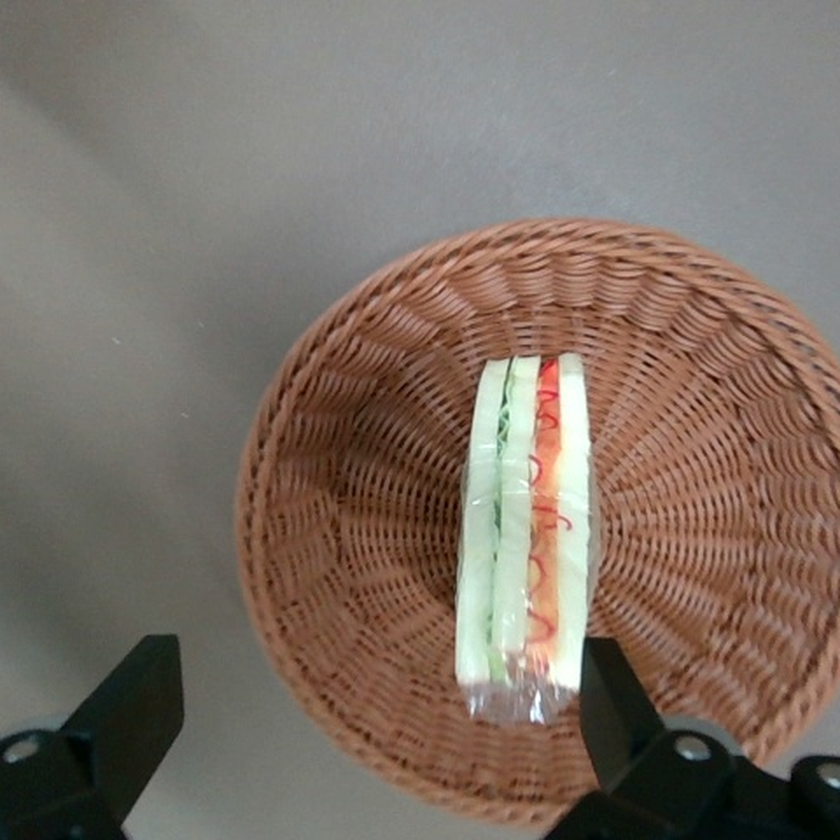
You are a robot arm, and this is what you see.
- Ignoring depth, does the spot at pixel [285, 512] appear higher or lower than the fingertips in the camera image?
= Higher.
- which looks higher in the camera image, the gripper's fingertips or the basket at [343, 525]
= The basket at [343, 525].
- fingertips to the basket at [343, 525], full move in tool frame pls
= 3.6 cm left / 3.1 cm down / 19.4 cm forward.
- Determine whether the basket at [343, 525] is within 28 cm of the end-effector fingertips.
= Yes.
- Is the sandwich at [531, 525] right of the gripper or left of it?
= right
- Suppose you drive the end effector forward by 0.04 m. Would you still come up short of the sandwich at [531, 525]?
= Yes.
